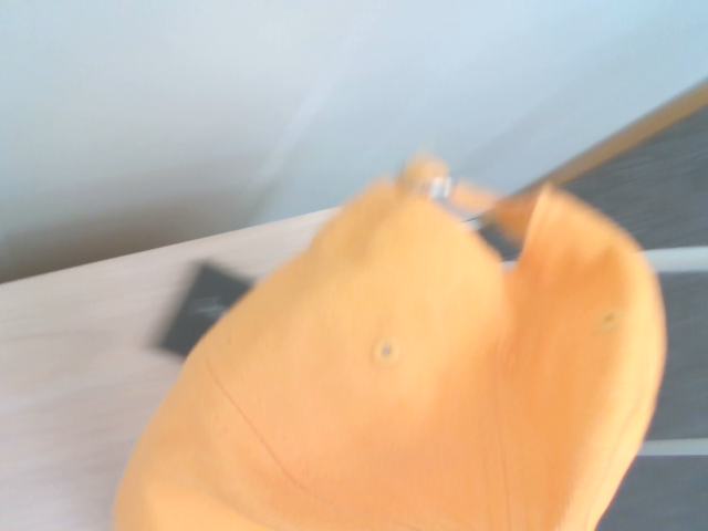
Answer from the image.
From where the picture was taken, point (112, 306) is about 40.3 centimetres away.
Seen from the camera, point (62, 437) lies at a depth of 37.8 centimetres.
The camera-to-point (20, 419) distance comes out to 37.6 centimetres.
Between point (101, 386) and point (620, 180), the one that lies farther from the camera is point (620, 180).
